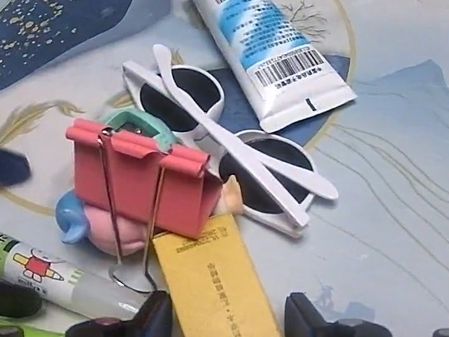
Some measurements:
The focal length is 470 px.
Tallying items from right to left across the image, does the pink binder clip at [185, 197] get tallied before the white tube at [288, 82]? No
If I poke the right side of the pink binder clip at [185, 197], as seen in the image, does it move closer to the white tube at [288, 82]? No
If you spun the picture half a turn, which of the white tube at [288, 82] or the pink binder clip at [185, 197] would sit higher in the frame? The pink binder clip
